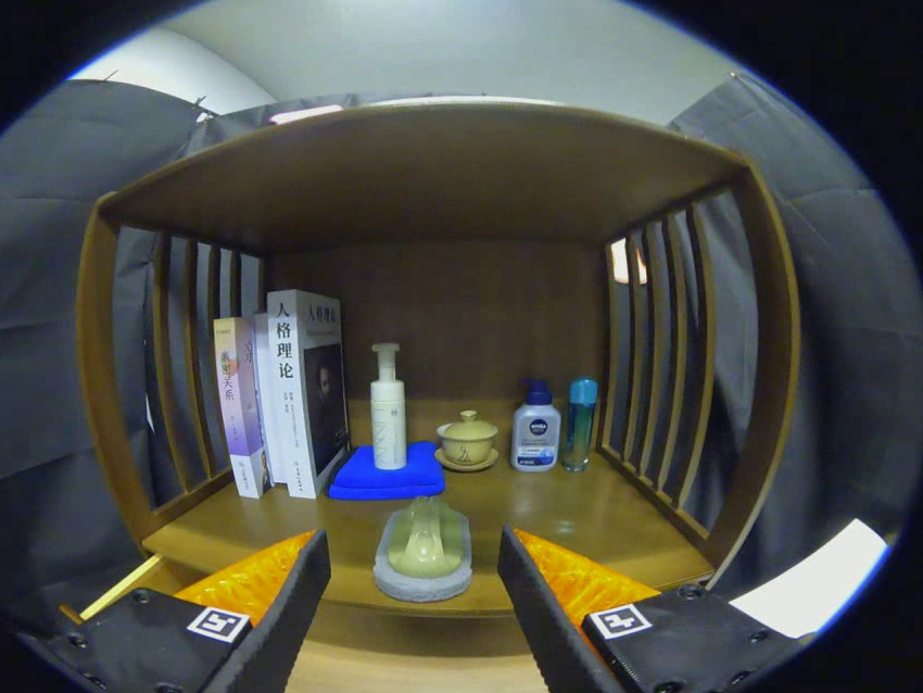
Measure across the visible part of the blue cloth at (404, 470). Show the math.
Real size ~ 12.8 cm
Edge pixels: (335, 476), (442, 468)
Size in the image = sqrt((442 - 335)**2 + (476 - 468)**2) = 107 px
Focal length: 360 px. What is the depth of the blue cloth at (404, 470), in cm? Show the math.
Depth = focal length * real size / size in the image = 360 * 12.8 / 107 = 43.1 cm
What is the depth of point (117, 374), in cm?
64.3
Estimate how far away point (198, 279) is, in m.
0.37
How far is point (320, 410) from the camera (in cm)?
42.2
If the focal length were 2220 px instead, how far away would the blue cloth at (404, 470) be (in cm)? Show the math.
Depth = focal length * real size / size in the image = 2220 * 12.8 / 107 = 265.6 cm
